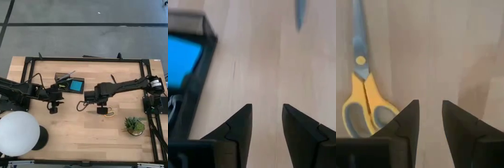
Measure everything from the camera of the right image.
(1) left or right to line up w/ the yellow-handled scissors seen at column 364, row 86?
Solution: left
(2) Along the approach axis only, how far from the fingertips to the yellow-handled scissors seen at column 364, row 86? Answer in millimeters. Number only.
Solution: 77
